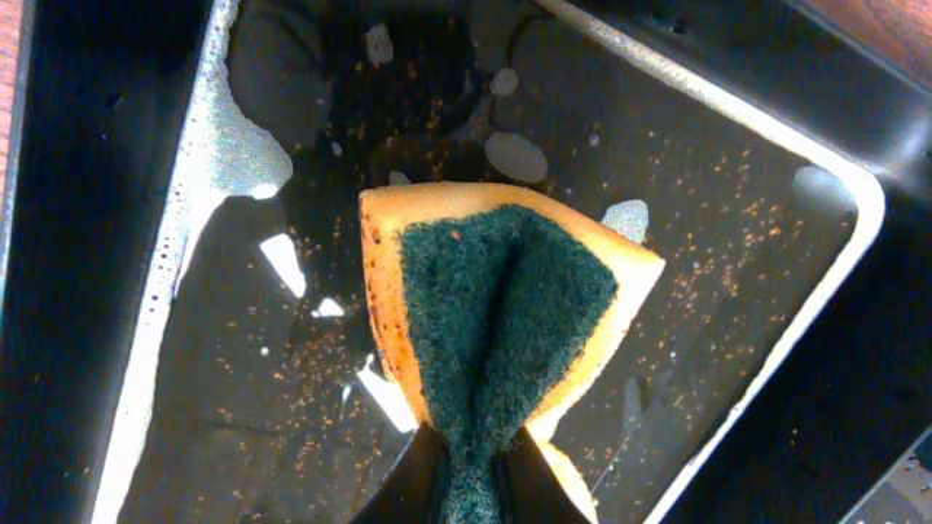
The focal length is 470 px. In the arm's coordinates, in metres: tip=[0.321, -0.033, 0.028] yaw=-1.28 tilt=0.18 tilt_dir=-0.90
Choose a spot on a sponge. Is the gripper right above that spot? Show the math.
Sponge: pixel (510, 284)
Spot straight below the gripper: (464, 430)
Error right in the image ~ 0.008 m
Error up in the image ~ 0.032 m
Image right, in the arm's axes = (cos(yaw), sin(yaw)) = (cos(-1.28), sin(-1.28)) = (0.287, -0.958)
Image up, in the arm's axes = (-sin(yaw), cos(yaw)) = (0.958, 0.287)
Move = error right * image right + error up * image up = 0.008 * (0.287, -0.958) + 0.032 * (0.958, 0.287) = (0.033, 0.002) m
Goal = tip + move = (0.321, -0.033) + (0.033, 0.002) = (0.354, -0.031) m
Distance to move = sqrt(0.033**2 + 0.002**2) = 0.033 m
Lined up (within 0.02 m)? 0.033 >= 0.02, so no
